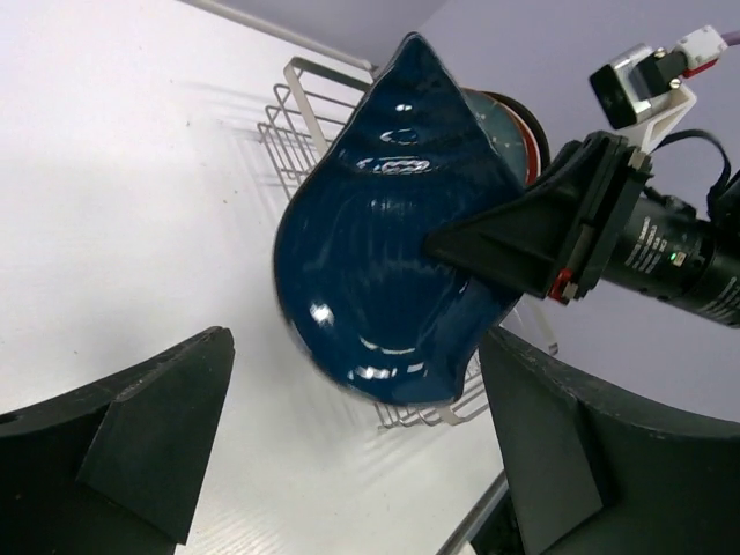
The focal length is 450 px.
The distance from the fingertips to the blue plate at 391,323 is 123 mm.
